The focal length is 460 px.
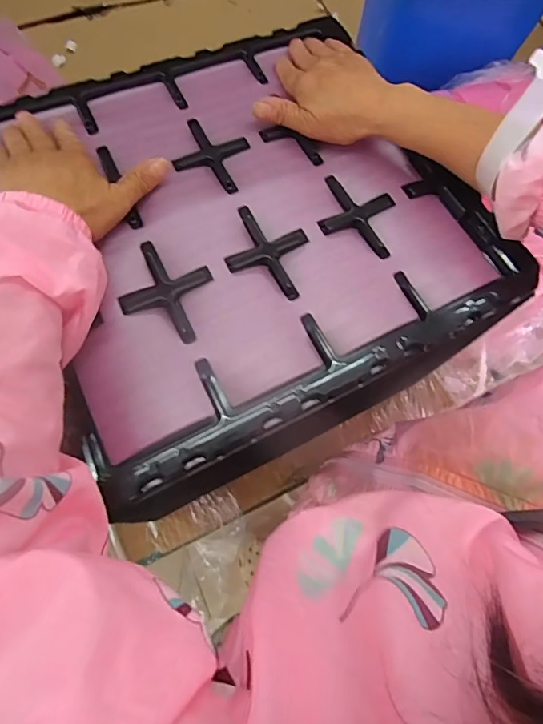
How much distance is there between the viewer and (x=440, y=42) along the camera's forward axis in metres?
0.611

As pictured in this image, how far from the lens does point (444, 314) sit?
0.336 m

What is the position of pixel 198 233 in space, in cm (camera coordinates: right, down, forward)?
(-5.7, -10.3, 34.2)

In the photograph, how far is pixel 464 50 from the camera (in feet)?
2.023

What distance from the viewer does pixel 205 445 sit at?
0.296 metres

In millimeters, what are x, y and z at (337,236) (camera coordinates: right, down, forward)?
(52, -102, 350)

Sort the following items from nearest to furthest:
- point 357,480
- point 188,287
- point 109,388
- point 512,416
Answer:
point 512,416 < point 109,388 < point 188,287 < point 357,480

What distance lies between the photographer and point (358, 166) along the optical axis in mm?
372

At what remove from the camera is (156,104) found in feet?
1.247

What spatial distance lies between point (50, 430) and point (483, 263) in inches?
12.56

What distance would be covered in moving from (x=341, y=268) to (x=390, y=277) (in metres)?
0.038

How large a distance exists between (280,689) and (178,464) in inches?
6.39

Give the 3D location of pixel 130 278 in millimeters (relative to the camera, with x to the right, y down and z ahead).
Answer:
(-102, -63, 323)

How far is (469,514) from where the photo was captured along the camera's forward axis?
222 mm

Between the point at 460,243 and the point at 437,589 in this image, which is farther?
the point at 460,243

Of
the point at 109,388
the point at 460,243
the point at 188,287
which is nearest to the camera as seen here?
the point at 109,388

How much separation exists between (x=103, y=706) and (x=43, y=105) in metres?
0.409

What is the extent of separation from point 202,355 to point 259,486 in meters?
0.281

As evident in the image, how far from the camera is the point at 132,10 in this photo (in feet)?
2.481

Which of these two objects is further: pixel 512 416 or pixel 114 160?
pixel 114 160

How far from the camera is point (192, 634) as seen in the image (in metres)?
0.182

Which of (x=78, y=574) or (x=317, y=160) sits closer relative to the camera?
(x=78, y=574)

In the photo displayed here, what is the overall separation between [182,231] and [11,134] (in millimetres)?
161
